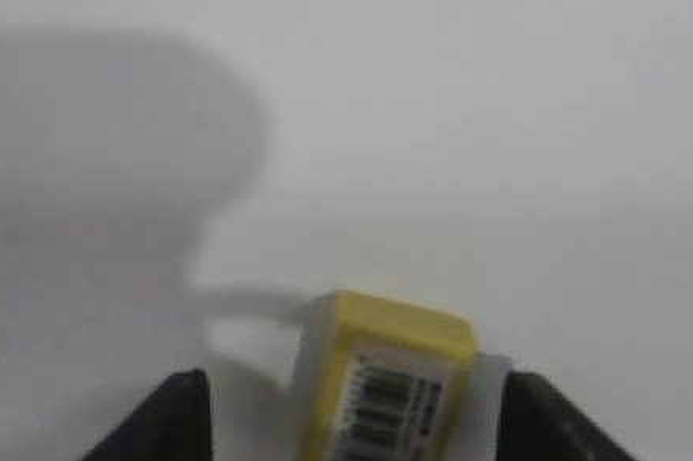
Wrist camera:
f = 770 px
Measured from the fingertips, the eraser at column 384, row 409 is 0.011 metres away.
